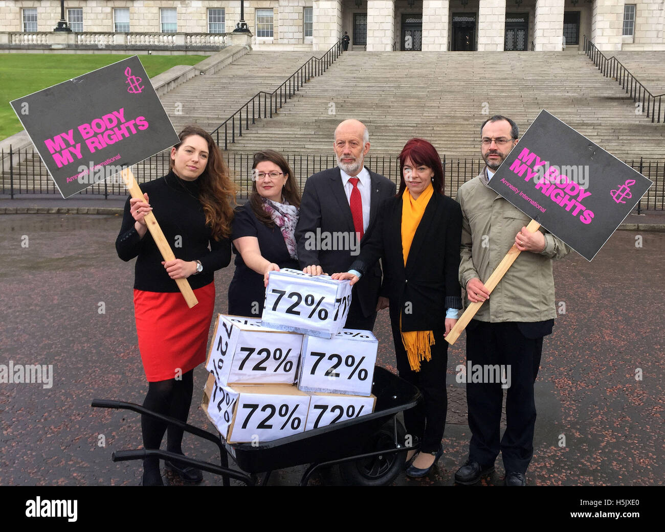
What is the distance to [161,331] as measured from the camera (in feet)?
12.1

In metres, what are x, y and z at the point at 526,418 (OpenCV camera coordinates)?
(1.16, 0.92, 3.74)

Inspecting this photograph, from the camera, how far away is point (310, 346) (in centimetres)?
336

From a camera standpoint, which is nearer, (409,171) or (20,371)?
(409,171)

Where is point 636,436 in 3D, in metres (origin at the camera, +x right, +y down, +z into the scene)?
(2.14, 1.20, 4.40)

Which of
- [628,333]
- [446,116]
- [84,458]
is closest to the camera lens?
[84,458]

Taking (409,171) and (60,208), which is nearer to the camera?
(409,171)

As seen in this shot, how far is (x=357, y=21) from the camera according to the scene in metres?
44.7

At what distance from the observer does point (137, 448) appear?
14.0 feet

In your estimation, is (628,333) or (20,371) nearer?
(20,371)

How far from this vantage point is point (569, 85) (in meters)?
25.2

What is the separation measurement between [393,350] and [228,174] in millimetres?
2901

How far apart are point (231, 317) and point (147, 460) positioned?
969 millimetres

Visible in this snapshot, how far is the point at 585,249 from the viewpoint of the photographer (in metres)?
3.59

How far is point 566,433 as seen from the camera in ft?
14.7

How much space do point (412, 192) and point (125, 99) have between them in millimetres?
1843

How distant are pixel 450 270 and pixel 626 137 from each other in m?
18.5

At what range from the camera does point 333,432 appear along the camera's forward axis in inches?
129

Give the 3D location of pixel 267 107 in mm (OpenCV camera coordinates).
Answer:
(-2539, -6242, 24500)

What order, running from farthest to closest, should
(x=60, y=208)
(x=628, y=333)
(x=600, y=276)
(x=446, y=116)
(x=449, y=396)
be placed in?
1. (x=446, y=116)
2. (x=60, y=208)
3. (x=600, y=276)
4. (x=628, y=333)
5. (x=449, y=396)

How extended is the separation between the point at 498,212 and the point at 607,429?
1.97 m

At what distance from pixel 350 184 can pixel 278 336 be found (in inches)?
52.2

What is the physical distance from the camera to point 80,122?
3.64 m
